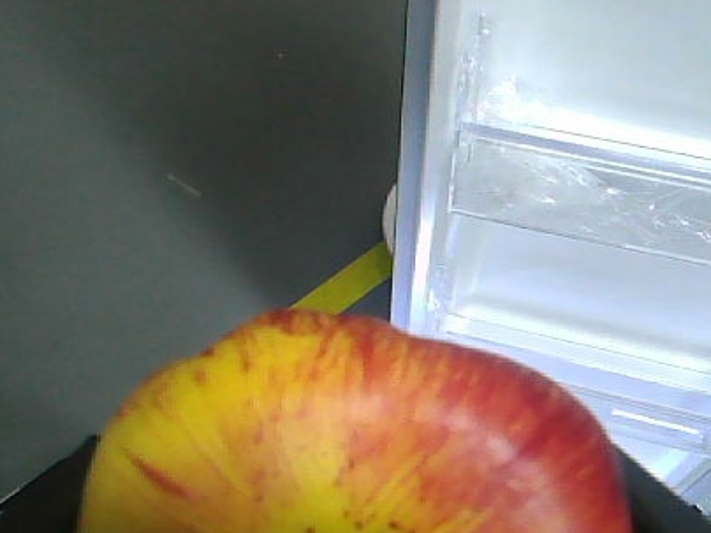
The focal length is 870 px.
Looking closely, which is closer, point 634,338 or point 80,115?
point 634,338

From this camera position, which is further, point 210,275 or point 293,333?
point 210,275

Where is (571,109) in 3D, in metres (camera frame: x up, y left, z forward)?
(0.092, -0.127, 0.512)

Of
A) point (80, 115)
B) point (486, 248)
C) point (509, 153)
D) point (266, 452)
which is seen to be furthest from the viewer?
point (80, 115)

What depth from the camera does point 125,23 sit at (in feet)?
5.319

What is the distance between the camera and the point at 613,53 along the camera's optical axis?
1.555 feet

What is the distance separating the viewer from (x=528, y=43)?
18.79 inches

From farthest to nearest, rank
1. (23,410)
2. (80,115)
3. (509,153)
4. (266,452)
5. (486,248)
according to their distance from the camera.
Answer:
(80,115) > (23,410) > (486,248) > (509,153) > (266,452)

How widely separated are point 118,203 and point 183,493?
1407 mm

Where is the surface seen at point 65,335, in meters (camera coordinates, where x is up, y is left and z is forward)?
(-0.104, 0.435, 1.321)

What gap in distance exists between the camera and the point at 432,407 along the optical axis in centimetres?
8.9

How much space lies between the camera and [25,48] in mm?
1601

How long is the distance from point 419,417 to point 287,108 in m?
1.462

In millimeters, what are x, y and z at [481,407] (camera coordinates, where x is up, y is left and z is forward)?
(-15, -13, 89)

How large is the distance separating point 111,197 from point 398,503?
1418 millimetres

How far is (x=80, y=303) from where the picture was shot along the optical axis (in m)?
1.346

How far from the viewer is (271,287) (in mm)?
1347

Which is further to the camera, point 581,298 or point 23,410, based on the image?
point 23,410

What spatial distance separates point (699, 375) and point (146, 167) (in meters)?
1.001

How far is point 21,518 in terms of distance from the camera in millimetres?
89

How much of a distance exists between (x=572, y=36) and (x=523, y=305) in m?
0.324

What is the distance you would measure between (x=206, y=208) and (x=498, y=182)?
96.1 cm

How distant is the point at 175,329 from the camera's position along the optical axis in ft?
4.345
